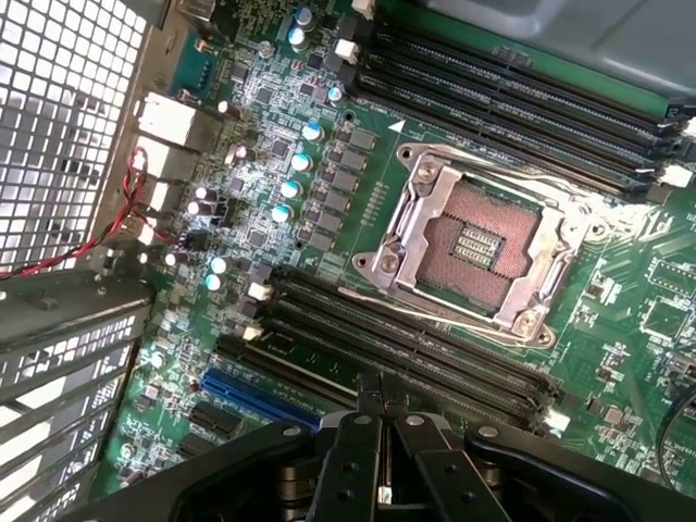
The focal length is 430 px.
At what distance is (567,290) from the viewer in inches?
7.73

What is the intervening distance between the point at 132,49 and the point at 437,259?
0.516ft

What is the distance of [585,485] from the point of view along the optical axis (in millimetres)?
79

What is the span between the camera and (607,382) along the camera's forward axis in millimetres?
198

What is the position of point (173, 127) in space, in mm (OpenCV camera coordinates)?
(-76, -60, 185)

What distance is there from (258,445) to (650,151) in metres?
0.19

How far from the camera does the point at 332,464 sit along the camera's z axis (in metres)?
0.09

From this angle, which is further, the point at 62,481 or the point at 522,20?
the point at 62,481

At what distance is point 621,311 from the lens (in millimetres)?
194

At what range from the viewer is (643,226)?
18.9cm

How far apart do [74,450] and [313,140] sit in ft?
0.64

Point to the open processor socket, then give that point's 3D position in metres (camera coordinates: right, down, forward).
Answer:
(479,245), at (0.061, -0.010, 0.199)

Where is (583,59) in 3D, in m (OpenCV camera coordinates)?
(0.101, -0.089, 0.181)

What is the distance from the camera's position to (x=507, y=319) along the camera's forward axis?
197mm

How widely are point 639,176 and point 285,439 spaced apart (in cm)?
18.1

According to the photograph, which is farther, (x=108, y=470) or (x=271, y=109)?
(x=108, y=470)

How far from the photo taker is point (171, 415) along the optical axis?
23.4cm

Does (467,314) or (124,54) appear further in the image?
(467,314)

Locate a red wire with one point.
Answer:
(82, 250)
